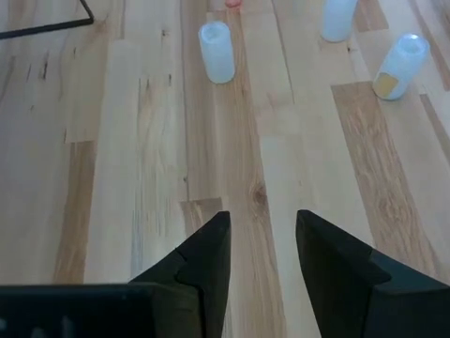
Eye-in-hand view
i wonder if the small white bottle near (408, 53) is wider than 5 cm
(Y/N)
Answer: N
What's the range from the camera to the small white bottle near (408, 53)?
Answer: The small white bottle near (408, 53) sits about 284 mm away.
